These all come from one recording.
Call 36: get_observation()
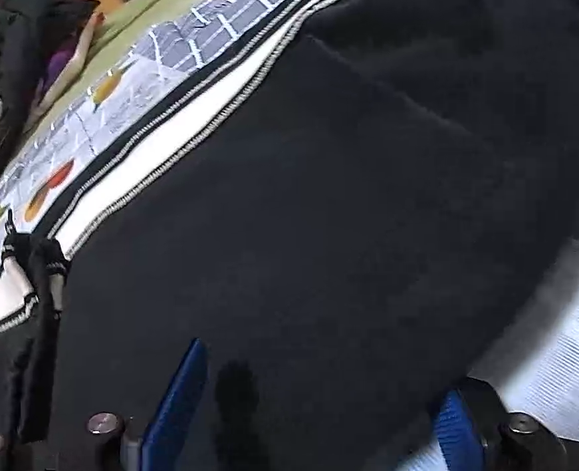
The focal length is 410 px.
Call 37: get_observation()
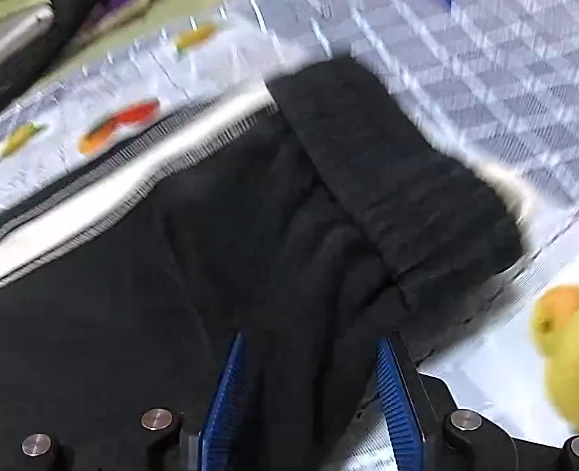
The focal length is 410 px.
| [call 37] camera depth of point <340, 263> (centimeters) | 13.1 |
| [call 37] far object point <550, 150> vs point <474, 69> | point <474, 69> |
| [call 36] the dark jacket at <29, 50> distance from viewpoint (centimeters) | 62.6 |
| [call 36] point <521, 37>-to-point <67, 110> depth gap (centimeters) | 43.0 |
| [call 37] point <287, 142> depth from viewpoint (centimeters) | 18.4 |
